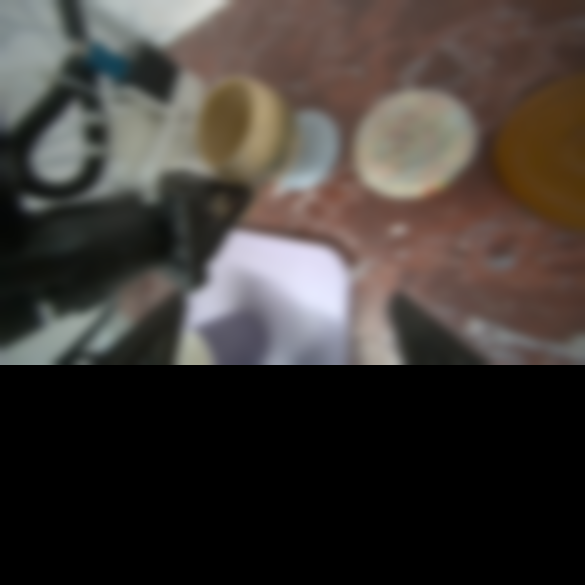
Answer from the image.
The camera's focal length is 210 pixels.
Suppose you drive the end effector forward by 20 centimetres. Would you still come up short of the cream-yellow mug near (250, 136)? no
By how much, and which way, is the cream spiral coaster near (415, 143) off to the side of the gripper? For the fingers to line up with the cream spiral coaster near (415, 143), the hand should shift 13.4 centimetres to the right.
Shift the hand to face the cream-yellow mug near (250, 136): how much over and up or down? The lateral and vertical move bringing the gripper in line with the cream-yellow mug near (250, 136) is 2.6 centimetres to the left and 4.3 centimetres up.
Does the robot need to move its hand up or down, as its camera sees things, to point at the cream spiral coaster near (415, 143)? For the fingers to point right at the cream spiral coaster near (415, 143), the wrist-cam view says move up.
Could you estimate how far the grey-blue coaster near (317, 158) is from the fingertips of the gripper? The grey-blue coaster near (317, 158) lies roughly 19.7 centimetres from the fingertips.
